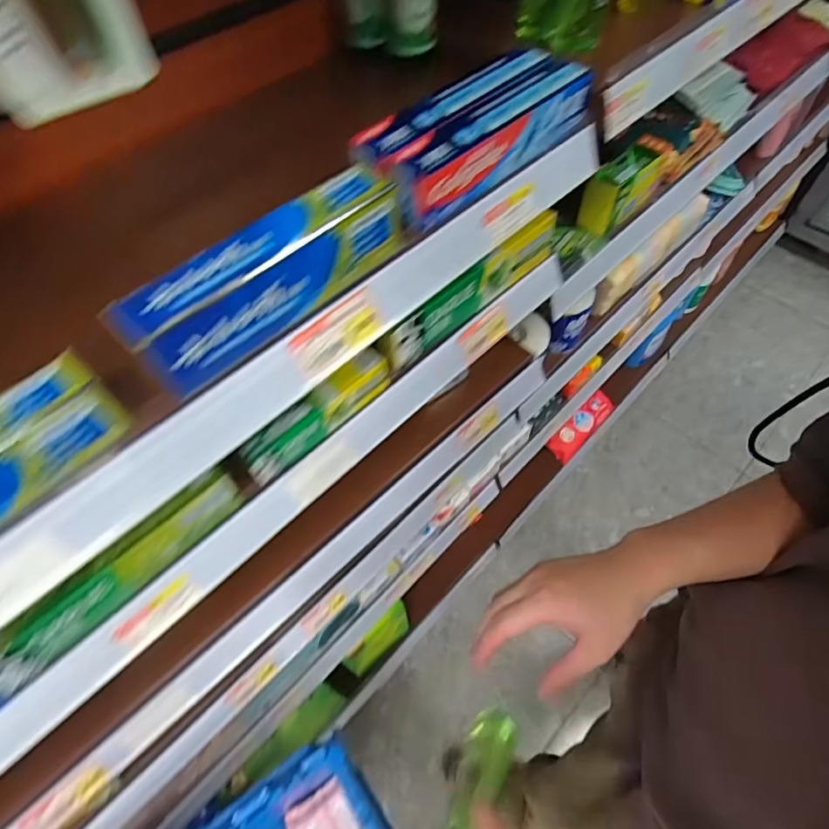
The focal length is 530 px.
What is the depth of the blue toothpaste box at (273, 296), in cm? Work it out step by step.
Endpoints: (129, 348), (396, 188)
Actual span: about 19.9 cm
Apparent span = sqrt((396 - 129)^2 + (348 - 188)^2) = 311 px
Depth = focal length * actual span / apparent span = 530 * 19.9 / 311 = 33.9 cm
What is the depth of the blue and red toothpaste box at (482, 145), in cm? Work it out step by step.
Endpoints: (400, 202), (593, 74)
Actual span: about 18.5 cm
Apparent span = sqrt((593 - 400)^2 + (202 - 74)^2) = 232 px
Depth = focal length * actual span / apparent span = 530 * 18.5 / 232 = 42.3 cm
